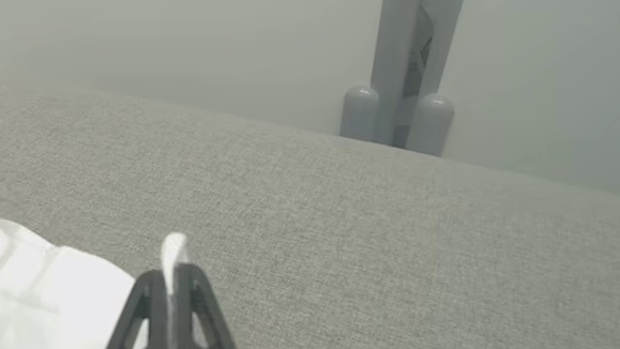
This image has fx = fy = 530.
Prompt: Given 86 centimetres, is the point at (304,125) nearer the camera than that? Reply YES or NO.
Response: YES

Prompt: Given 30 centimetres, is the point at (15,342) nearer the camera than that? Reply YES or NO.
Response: YES

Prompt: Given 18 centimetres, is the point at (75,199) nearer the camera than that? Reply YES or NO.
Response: NO

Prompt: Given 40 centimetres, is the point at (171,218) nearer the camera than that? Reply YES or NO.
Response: YES

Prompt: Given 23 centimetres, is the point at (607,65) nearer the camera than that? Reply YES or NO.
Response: NO

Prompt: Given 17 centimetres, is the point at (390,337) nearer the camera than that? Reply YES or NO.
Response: NO

